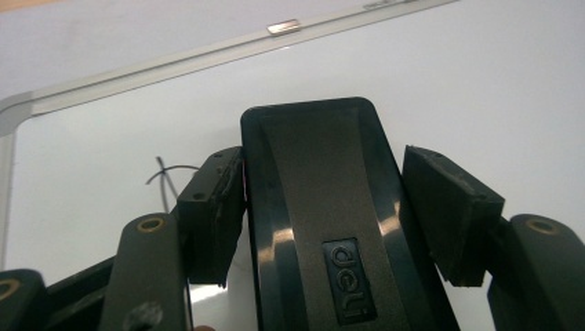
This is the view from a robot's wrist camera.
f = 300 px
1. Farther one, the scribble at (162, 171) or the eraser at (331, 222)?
The scribble, by depth.
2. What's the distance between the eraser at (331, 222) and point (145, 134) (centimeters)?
Just about 10.8 cm.
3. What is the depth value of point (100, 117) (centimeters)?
That's 14.7 cm.
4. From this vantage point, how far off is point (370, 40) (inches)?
6.9 in, roughly.
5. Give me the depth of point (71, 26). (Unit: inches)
Point (71, 26) sits about 8.0 in away.
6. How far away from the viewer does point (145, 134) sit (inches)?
The depth is 5.6 in.
